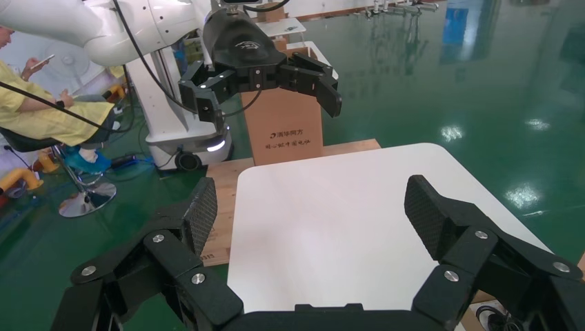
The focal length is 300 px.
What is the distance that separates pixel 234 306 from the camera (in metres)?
0.073

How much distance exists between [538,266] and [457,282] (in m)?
0.030

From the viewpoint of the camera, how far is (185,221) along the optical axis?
0.365ft

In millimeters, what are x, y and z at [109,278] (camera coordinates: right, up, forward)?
(-53, -32, 86)

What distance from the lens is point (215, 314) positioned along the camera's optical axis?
0.071 meters

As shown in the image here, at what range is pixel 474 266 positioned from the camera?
83 mm

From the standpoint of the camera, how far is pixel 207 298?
7.5 centimetres

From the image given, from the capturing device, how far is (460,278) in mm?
79

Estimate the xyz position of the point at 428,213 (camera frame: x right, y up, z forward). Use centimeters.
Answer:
(5.7, -1.9, 12.7)

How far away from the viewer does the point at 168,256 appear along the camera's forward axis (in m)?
0.090

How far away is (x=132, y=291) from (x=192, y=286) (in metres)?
0.030

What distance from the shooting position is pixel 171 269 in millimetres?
84

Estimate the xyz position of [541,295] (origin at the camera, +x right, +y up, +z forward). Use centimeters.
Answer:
(7.0, -3.6, 8.5)

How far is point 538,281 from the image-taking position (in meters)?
0.086
